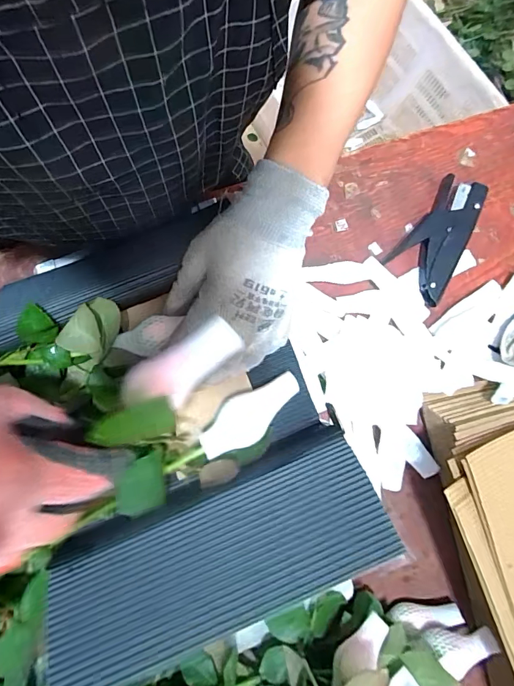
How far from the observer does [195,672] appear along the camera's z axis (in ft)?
1.462

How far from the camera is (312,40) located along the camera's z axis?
26.1 centimetres

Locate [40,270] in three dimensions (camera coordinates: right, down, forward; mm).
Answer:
(-247, -84, 444)

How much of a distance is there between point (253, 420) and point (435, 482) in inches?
10.36

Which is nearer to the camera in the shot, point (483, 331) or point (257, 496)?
point (257, 496)

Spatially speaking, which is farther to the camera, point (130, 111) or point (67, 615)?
point (67, 615)

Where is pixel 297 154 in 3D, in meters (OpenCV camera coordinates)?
(0.026, -0.125, 0.256)

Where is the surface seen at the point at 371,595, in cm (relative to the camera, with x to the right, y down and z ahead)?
(10.7, 23.5, 47.7)

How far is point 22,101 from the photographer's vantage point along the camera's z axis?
0.166 metres

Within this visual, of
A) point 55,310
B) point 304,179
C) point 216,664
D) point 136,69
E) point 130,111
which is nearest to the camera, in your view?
point 136,69

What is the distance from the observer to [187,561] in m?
0.302

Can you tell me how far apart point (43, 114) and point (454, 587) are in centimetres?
55.4

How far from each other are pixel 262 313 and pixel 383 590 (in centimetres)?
36.4

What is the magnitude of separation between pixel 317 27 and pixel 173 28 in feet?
0.498

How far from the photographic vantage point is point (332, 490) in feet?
0.984

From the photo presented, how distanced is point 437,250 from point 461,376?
0.139m

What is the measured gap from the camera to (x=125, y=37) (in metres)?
0.154

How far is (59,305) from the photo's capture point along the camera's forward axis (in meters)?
0.295

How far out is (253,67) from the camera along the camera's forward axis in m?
0.219

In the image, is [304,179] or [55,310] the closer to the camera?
[304,179]

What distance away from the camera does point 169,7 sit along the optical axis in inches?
5.82

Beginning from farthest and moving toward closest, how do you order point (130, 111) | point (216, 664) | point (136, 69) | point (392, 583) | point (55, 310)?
point (392, 583) → point (216, 664) → point (55, 310) → point (130, 111) → point (136, 69)

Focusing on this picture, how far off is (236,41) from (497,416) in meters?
0.422
